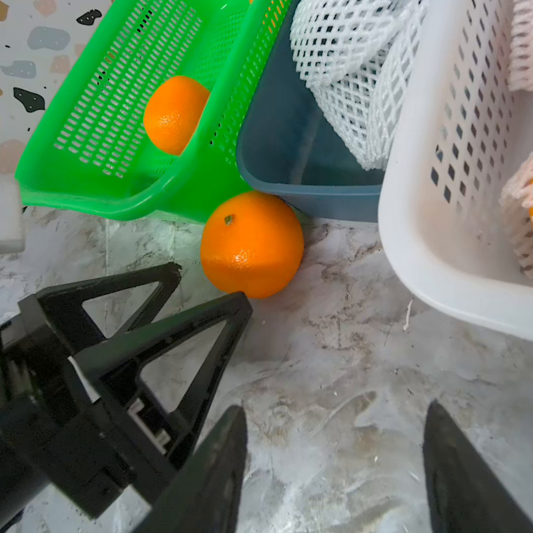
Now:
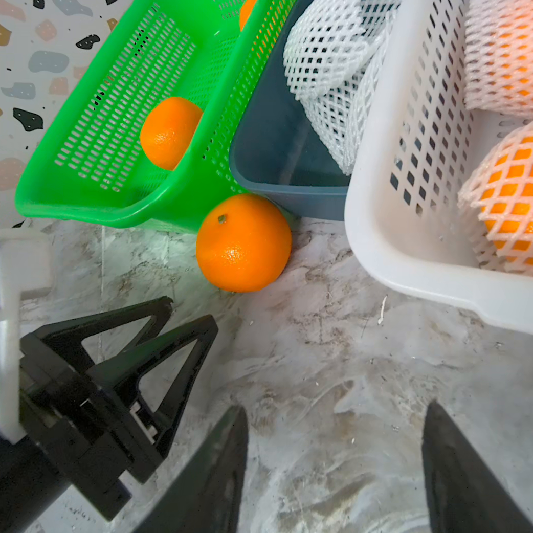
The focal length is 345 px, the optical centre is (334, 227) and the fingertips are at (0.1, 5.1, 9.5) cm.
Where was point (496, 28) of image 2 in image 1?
out of view
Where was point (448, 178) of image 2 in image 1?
[488, 171]
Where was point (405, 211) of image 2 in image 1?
[446, 210]
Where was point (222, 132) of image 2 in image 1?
[231, 115]
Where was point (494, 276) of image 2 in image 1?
out of view
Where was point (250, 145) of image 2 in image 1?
[258, 137]
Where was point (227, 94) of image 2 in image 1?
[236, 75]
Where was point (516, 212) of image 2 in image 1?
out of view
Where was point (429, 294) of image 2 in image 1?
[483, 320]
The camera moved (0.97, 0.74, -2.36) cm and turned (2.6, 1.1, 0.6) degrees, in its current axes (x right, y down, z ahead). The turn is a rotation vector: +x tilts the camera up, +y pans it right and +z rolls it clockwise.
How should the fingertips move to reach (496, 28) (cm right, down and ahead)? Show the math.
In image 1: out of view, so can't triangulate
Depth by eye ≈ 20.6 cm
Right of the camera ≈ 9.7 cm
Down from the camera ≈ -11.1 cm
From the fingertips = (right, down, depth) − fingertips = (9.7, -11.1, 20.6) − (0.1, 5.1, 9.5) = (9.6, -16.2, 11.1) cm
Between the fingers? no
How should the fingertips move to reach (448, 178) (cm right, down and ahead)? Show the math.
In image 1: (488, 171)
Lens distortion: small
Without the rotation = (488, 171) rotated by (-2.6, -1.1, -0.6) degrees = (479, 186)
Disparity in x = 479 − 448 = 31 px
Pixels from centre = 479 − 334 = 145 px
Depth = (focal length × move right − pixels from centre × move ahead) ÷ disparity = (345 × 0.97 − 145 × (-2.36)) ÷ 31 = (334.65 − (-342.2)) ÷ 31 = 676.85 ÷ 31 = 21.8 cm
Right of the camera ≈ 7.2 cm
Down from the camera ≈ -2.9 cm
From the fingertips = (right, down, depth) − fingertips = (7.2, -2.9, 21.8) − (0.1, 5.1, 9.5) = (7.1, -8.0, 12.3) cm
Between the fingers? no
